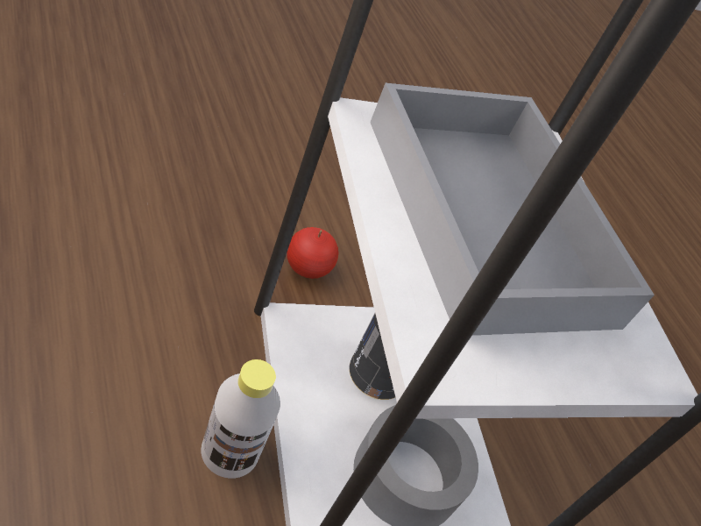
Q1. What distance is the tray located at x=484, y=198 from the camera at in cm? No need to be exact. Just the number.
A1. 60

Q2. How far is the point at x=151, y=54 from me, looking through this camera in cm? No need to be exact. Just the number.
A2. 111

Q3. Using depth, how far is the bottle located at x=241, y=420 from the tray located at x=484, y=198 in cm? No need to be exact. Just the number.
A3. 27

